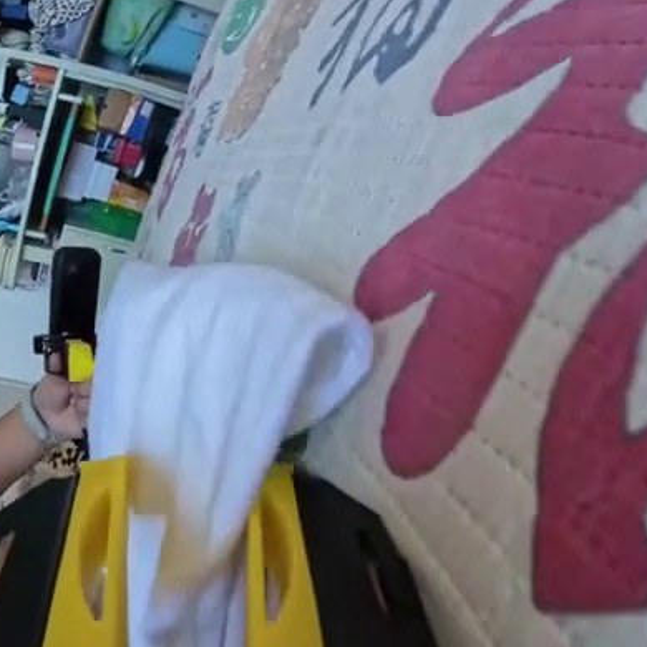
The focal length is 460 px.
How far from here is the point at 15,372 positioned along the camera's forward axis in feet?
8.453

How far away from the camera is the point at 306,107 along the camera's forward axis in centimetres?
21.8

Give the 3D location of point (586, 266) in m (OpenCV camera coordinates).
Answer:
(0.047, -0.012, 0.080)

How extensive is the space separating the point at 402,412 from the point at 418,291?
0.097 feet

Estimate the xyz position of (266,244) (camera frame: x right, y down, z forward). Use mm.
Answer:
(-24, -35, 210)

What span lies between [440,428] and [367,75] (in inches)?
5.51

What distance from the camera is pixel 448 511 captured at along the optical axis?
3.37 inches

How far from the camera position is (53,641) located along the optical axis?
5.1cm

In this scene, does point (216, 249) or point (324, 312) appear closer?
point (324, 312)

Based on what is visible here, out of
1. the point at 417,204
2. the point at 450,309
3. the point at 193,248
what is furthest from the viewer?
the point at 193,248

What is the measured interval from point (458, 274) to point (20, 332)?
304.1cm

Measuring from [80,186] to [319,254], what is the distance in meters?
2.431

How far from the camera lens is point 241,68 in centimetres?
39.8

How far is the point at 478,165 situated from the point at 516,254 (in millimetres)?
29

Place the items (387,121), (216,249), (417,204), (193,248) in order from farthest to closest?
(193,248) > (216,249) > (387,121) > (417,204)

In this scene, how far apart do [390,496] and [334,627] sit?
0.125 ft

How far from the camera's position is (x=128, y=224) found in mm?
2271

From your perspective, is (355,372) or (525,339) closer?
(525,339)

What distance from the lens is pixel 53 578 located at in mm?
62

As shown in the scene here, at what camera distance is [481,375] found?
0.092 metres

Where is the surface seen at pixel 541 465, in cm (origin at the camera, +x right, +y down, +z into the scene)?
(3.8, 2.1, 7.4)

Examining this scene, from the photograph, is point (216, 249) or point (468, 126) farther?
point (216, 249)

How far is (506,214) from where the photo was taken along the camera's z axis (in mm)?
100
